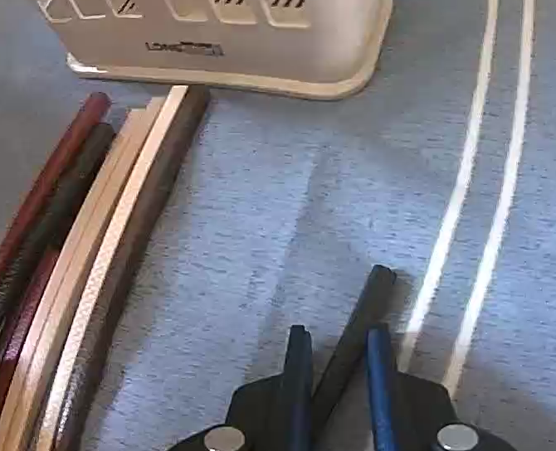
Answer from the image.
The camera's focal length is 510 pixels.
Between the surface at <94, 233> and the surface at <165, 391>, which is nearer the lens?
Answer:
surface at <165, 391>
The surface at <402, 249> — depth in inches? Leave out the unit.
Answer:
5.3
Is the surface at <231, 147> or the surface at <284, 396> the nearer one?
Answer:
surface at <284, 396>
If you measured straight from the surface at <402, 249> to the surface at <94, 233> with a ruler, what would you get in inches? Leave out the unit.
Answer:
3.7
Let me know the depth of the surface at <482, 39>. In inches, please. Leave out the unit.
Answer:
6.2
